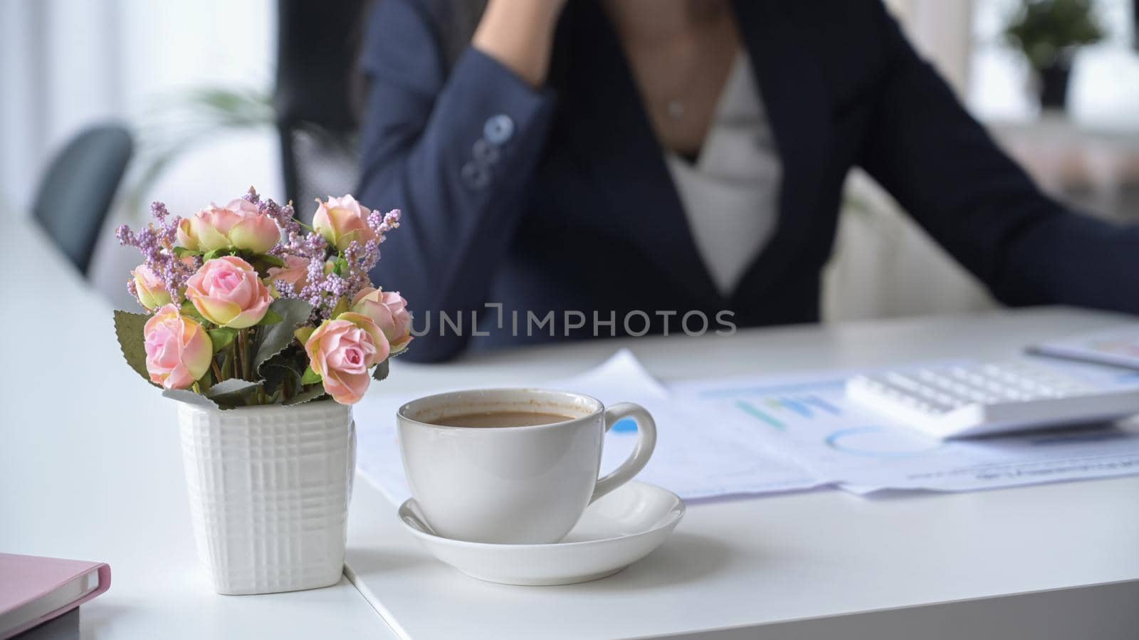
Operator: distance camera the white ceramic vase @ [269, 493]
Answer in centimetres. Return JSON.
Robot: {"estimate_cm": 87.2}
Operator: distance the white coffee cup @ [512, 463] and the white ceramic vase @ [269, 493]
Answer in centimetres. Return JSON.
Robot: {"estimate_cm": 12.7}
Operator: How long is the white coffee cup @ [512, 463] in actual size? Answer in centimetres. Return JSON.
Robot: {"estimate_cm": 12.7}
